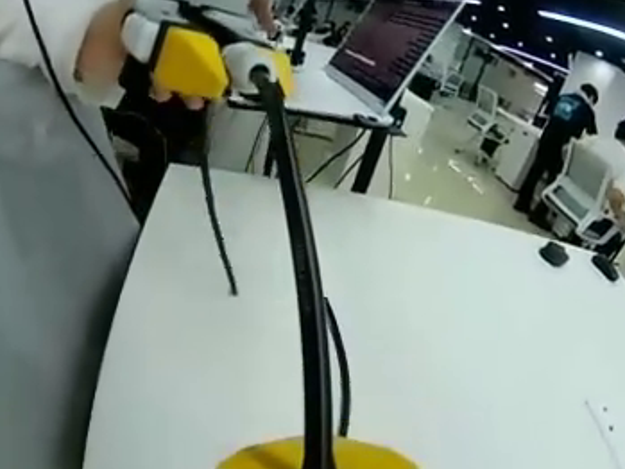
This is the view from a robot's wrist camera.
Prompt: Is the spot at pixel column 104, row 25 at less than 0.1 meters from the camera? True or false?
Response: false

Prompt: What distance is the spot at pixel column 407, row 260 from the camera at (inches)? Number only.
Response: 21.3

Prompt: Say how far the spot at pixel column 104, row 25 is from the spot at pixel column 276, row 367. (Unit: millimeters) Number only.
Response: 322

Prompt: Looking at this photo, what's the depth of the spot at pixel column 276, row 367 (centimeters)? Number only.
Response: 32.7

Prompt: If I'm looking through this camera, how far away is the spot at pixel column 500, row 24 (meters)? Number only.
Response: 5.003

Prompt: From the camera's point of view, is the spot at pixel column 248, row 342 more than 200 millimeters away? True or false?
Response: true

